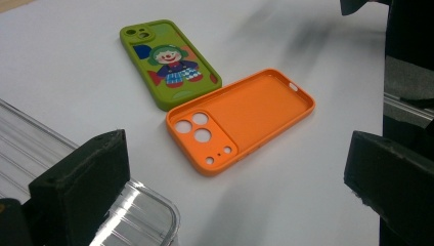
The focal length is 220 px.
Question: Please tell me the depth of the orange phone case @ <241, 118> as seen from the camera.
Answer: 9.0 inches.

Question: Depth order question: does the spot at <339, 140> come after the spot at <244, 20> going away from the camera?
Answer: No.

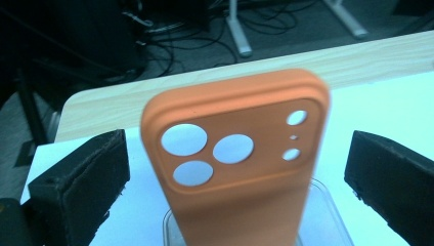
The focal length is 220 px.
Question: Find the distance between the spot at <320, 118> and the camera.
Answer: 3.4 inches.

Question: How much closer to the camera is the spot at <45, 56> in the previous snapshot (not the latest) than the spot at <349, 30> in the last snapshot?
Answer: 45.8 inches.

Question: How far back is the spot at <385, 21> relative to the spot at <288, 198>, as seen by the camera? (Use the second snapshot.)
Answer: 53.0 inches.

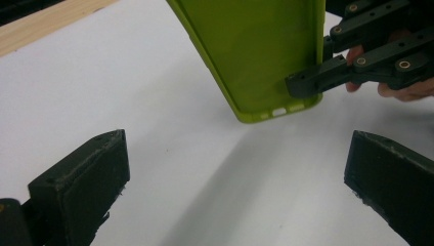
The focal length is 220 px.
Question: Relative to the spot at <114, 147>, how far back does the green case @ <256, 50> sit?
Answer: 2.7 inches.

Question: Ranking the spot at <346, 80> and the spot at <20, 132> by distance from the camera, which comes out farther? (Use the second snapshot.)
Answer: The spot at <20, 132>.

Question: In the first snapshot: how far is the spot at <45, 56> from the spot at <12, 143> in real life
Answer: 4.8 inches.

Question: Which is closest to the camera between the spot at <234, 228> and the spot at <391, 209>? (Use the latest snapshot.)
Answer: The spot at <391, 209>.

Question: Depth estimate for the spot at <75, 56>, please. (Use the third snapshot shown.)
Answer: 11.1 inches.

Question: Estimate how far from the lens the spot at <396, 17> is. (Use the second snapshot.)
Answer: 58.0 inches.

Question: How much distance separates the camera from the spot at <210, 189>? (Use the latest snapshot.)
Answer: 8.1 inches.

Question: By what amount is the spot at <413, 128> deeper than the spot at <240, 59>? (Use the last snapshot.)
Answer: 4.9 inches.

